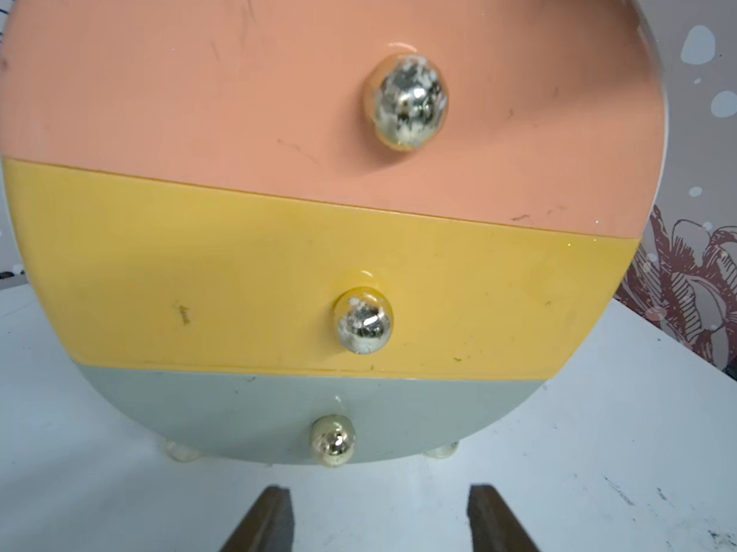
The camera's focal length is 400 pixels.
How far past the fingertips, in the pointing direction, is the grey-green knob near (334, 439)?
2 in
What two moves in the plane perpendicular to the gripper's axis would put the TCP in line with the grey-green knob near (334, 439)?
1 in left / 2 in down
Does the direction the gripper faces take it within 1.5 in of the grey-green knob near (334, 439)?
no
